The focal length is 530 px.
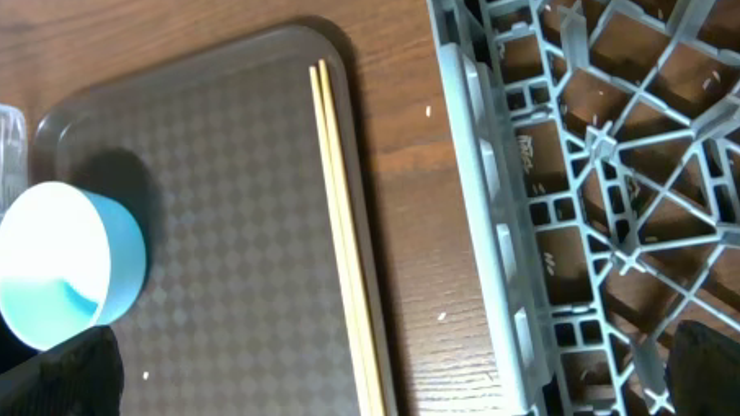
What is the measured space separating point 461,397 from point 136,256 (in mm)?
254

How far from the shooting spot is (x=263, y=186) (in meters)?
0.380

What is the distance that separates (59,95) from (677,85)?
478 millimetres

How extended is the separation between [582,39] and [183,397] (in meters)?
0.360

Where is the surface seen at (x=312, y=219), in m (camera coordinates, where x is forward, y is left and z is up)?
(0.364, 0.038, -0.007)

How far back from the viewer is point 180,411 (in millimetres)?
405

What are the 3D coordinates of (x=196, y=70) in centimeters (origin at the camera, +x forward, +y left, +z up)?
(40.6, 13.2, 10.5)

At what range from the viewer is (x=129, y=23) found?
0.437 meters

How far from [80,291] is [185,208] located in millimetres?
120

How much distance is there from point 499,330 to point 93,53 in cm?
41.3

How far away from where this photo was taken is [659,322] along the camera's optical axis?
277mm

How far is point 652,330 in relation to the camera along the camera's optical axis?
279 mm

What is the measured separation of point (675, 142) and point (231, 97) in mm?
295

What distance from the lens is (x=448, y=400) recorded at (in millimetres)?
328

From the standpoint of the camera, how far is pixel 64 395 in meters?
0.072

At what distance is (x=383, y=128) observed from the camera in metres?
0.347

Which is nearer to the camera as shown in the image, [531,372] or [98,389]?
[98,389]

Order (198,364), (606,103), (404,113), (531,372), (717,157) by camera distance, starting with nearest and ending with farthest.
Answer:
(531,372)
(717,157)
(606,103)
(404,113)
(198,364)

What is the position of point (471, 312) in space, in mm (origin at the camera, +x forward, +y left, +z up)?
(323, -62, -63)

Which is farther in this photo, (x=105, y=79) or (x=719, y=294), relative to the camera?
(x=105, y=79)

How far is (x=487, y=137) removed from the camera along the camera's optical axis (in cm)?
23.9

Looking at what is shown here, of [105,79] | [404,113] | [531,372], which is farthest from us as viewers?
[105,79]

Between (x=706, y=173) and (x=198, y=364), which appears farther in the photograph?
(x=198, y=364)
